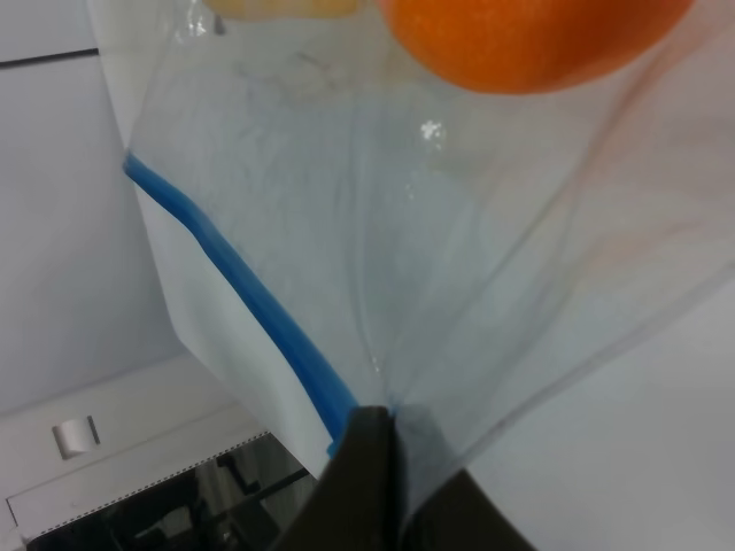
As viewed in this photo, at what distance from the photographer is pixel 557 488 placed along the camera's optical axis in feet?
0.953

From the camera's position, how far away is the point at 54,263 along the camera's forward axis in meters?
0.782

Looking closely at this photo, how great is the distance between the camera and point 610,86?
211 millimetres

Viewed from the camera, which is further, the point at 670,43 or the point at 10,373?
the point at 10,373

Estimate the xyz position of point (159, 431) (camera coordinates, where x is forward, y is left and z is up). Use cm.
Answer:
(131.8, 39.5, -29.0)

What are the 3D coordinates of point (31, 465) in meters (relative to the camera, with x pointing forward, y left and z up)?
(1.214, 0.581, -0.325)

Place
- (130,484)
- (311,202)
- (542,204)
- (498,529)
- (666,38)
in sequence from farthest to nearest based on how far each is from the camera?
(130,484) → (311,202) → (542,204) → (666,38) → (498,529)

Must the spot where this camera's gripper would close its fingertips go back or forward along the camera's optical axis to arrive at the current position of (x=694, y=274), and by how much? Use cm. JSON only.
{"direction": "forward", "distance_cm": 8.7}

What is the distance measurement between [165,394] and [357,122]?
1080 mm

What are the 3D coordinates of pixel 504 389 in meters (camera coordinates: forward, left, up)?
(0.291, -0.056, -0.047)

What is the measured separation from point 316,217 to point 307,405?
6.69 inches

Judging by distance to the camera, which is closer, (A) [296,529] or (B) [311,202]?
(A) [296,529]

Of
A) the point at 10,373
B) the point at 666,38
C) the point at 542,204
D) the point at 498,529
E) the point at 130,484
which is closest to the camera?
the point at 498,529

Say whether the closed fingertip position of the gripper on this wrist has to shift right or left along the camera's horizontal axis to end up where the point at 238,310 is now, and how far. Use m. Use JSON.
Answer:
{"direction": "left", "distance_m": 0.110}

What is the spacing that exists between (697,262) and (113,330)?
0.767m

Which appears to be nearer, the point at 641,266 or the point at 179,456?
the point at 641,266

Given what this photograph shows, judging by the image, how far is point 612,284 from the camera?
23.3 centimetres

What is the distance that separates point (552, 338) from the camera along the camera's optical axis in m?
0.262

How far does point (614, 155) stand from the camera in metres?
0.218

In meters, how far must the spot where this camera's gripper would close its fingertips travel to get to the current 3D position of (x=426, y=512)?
0.036

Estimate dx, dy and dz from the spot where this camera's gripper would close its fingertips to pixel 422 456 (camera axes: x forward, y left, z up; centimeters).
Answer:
(-2.2, -0.5, 0.5)

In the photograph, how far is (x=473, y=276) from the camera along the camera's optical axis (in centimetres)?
28.8

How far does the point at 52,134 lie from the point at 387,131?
0.543 meters

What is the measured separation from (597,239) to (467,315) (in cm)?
7.7

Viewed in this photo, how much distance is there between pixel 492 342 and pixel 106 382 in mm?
706

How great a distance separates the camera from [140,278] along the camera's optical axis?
84.2 cm

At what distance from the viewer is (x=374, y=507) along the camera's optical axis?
86 millimetres
